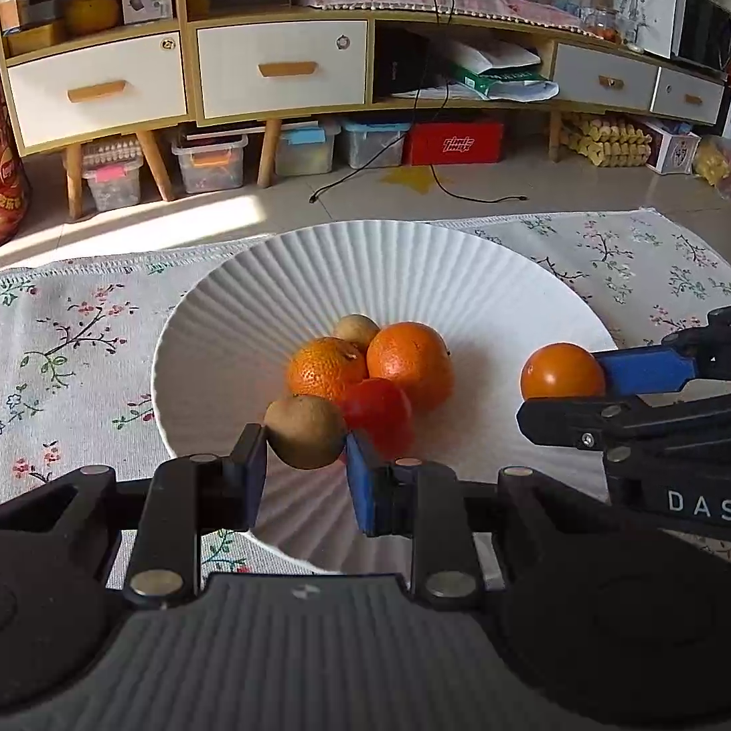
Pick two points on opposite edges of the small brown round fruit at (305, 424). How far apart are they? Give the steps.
Real span ~ 2.3 cm
Edges: (304, 470), (306, 396)
Span in pixels = sqrt((306 - 304)**2 + (470 - 396)**2) = 74 px
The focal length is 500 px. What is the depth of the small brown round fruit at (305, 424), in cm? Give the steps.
Distance from the camera = focal length * real span / span in pixels = 500 * 2.3 / 74 = 15.5 cm
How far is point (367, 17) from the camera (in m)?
0.91
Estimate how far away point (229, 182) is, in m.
1.11
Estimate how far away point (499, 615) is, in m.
0.05
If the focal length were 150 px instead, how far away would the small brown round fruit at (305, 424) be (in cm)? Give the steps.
Distance from the camera = focal length * real span / span in pixels = 150 * 2.3 / 74 = 4.7 cm
